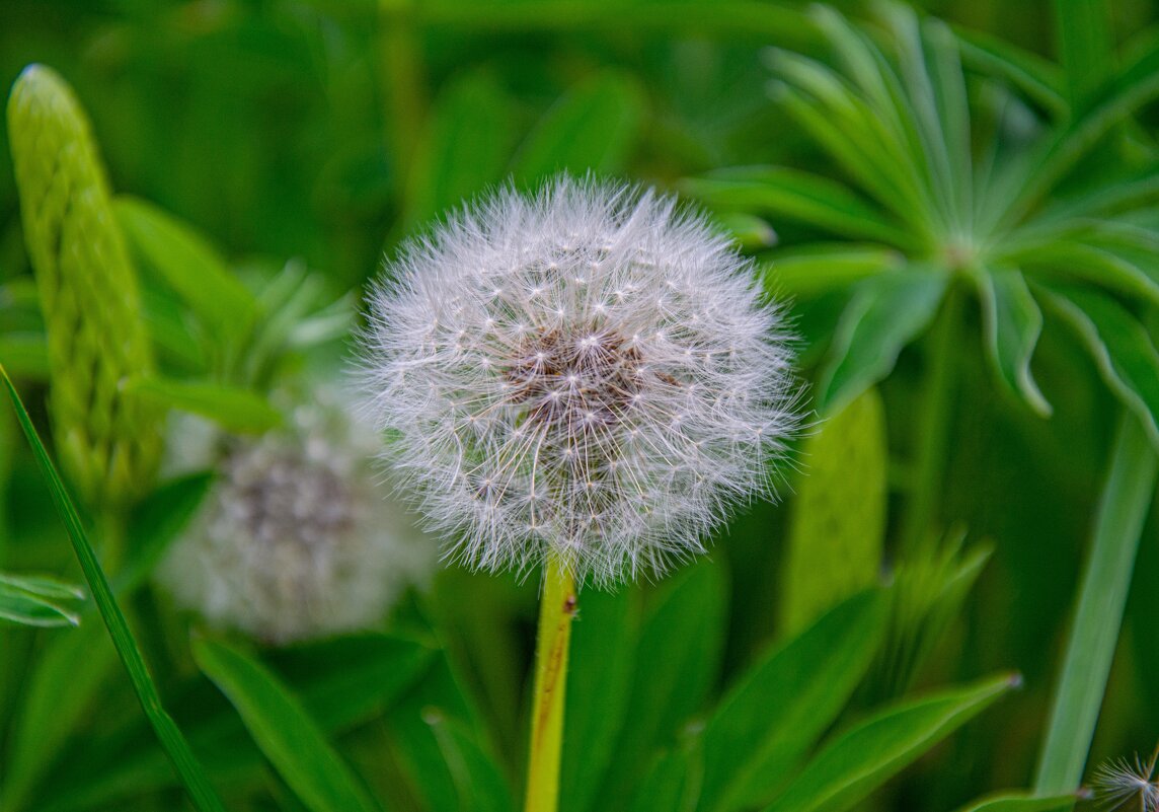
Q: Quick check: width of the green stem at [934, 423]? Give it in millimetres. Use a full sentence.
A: The real width of the green stem at [934, 423] is roughly 5 millimetres.
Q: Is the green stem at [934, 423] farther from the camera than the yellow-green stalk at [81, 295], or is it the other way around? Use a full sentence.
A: Of the green stem at [934, 423] and the yellow-green stalk at [81, 295], the camera is farther from the green stem.
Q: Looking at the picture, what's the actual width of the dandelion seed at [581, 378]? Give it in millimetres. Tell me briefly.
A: Measured across, the dandelion seed at [581, 378] comes to 50 millimetres.
